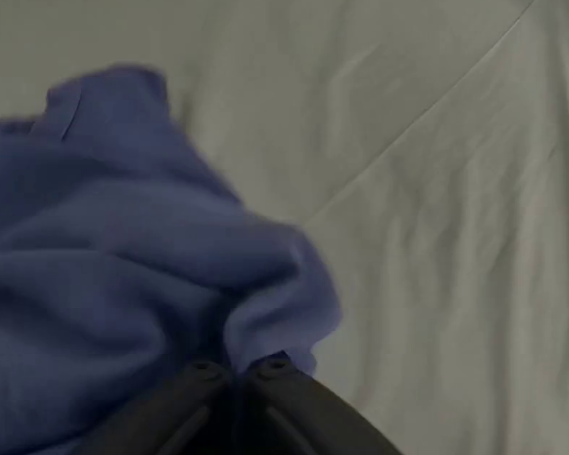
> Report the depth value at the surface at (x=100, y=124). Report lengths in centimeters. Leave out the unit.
16.9
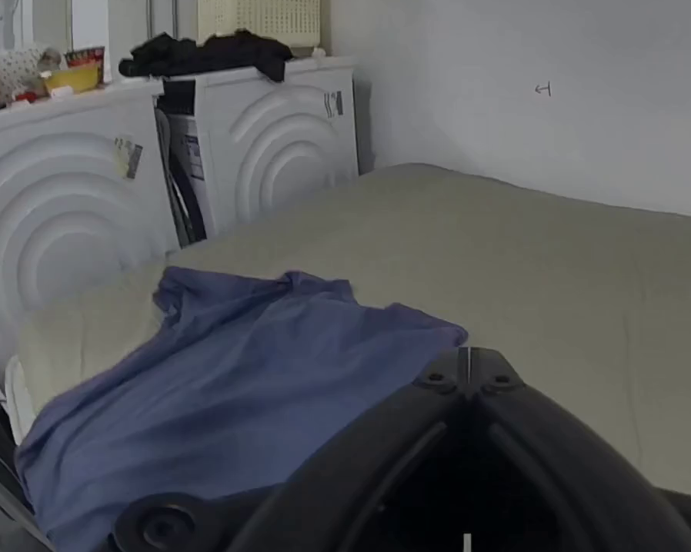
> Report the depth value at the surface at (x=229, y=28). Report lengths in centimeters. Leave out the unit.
114.0
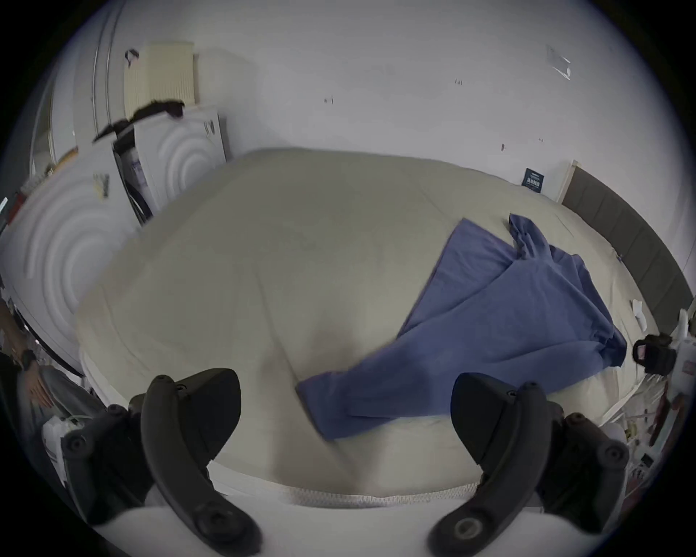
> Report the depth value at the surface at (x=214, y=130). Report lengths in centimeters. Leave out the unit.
73.0
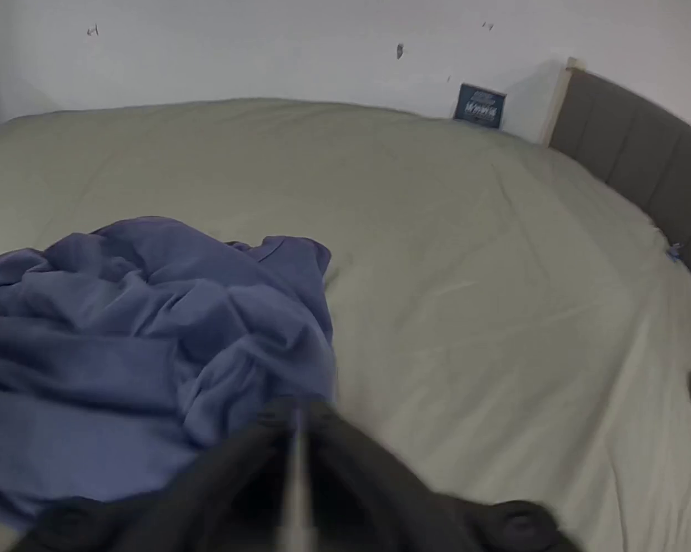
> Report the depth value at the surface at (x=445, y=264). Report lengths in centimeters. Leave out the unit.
33.6
